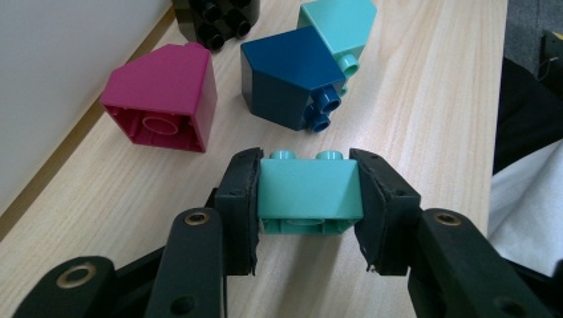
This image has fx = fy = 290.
Depth of the point at column 247, row 68 from the viewer? Report lengths in centimeters. Digits only. Answer: 11.2
How much farther from the viewer is the point at column 373, row 114 than the point at column 47, row 213? Report lengths in centimeters. Digits only. Answer: 3.2
What's the depth to the point at column 324, row 93? Report lengths in centimeters. Digits only. Answer: 10.9
Let me know the depth of the point at column 72, row 62. Report lengths in centimeters. Digits only. Answer: 10.0
Depth reading at the point at column 187, row 191? Report lengths in centimeters. Digits only. Answer: 11.7
Along the viewing direction, how far away is the point at column 86, row 94? Report lengths in centimeters. Digits only. Answer: 11.2
